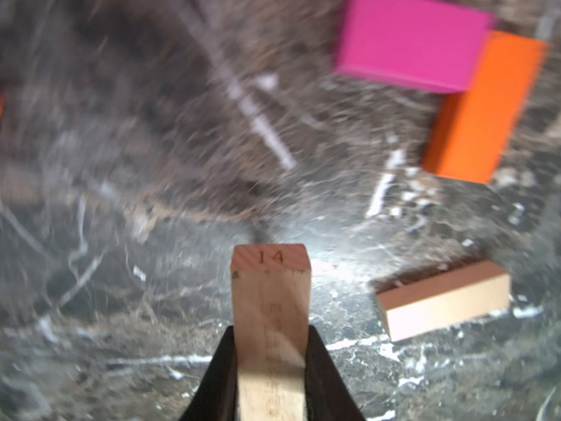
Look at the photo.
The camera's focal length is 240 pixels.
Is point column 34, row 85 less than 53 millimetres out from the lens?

No.

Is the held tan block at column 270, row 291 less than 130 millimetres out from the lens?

Yes.

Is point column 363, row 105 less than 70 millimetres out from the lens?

No.

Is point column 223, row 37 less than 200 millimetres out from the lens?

Yes.

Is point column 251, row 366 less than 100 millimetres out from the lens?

Yes.

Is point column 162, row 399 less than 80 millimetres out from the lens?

No.

